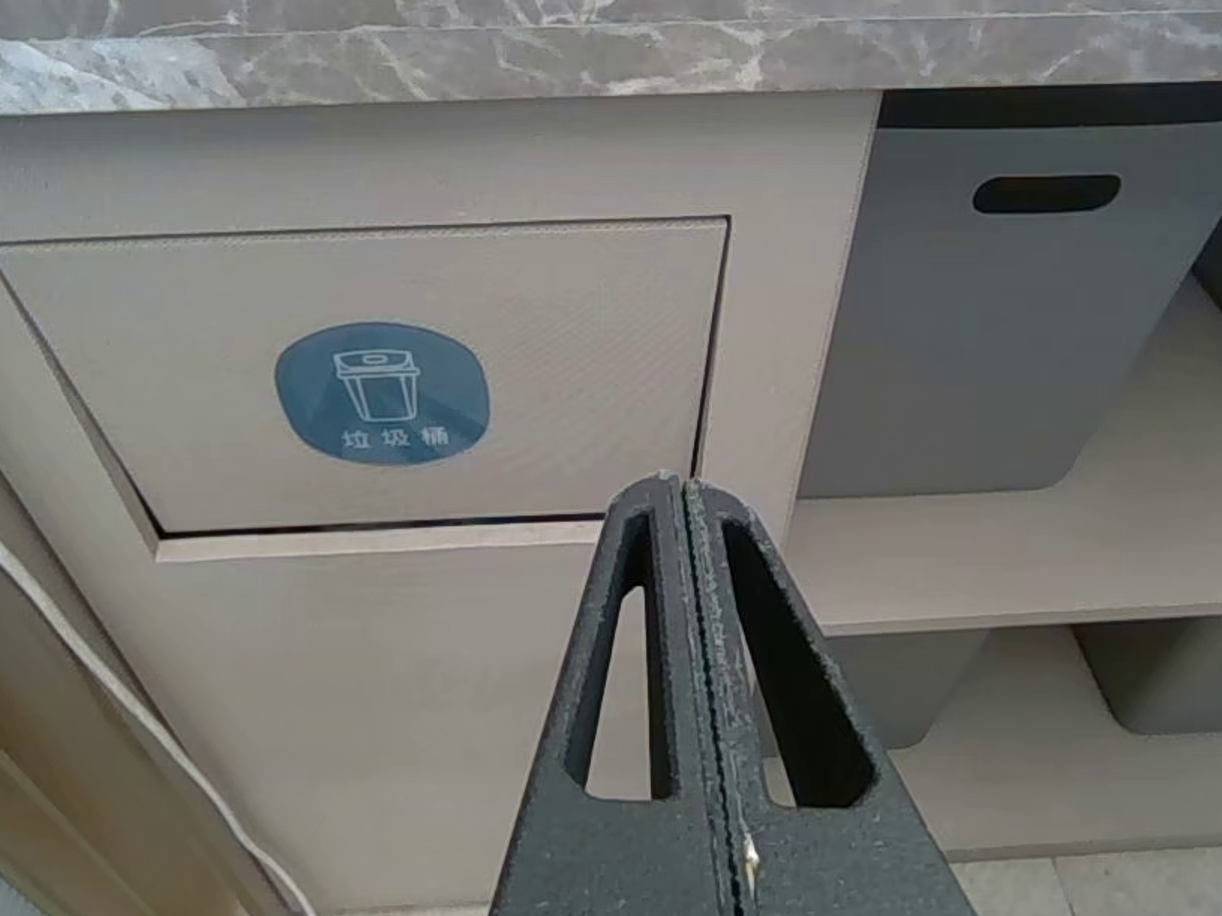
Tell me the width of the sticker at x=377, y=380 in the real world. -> 99 millimeters.
